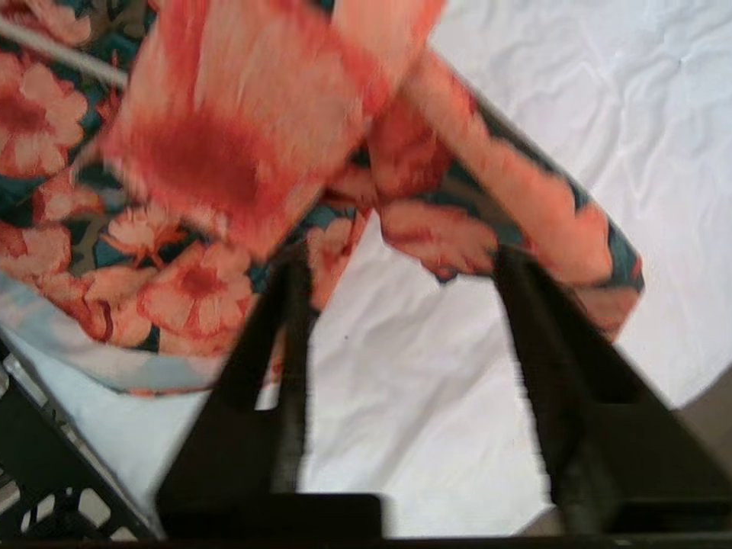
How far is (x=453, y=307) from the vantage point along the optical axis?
20.91 inches

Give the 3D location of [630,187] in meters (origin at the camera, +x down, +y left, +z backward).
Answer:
(-0.108, -0.327, -0.598)

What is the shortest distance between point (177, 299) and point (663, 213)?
580mm

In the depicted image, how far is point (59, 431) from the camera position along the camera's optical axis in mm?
412

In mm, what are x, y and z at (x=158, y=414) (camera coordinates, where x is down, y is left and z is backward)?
(129, 191, -449)

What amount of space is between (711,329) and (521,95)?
0.402 metres

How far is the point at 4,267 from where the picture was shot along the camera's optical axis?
0.387 metres

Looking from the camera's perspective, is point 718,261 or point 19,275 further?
point 718,261

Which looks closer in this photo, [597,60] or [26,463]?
[26,463]

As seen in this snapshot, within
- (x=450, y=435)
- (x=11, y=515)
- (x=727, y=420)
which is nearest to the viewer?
(x=11, y=515)

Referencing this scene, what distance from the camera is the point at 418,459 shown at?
518 millimetres

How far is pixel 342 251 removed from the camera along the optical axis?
1.622ft

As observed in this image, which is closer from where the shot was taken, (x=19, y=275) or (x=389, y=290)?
(x=19, y=275)

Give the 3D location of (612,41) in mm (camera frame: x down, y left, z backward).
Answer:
(-287, -304, -597)

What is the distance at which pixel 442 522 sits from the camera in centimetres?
53.1

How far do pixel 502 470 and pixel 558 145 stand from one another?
379 millimetres

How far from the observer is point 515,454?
556 millimetres

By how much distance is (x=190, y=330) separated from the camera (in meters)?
0.428

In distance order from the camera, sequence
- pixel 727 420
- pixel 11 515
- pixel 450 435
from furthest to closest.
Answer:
pixel 727 420 → pixel 450 435 → pixel 11 515

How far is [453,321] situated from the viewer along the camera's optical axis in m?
0.532

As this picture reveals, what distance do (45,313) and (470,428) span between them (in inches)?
16.64

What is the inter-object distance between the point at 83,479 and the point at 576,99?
0.642m

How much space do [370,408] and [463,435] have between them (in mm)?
111
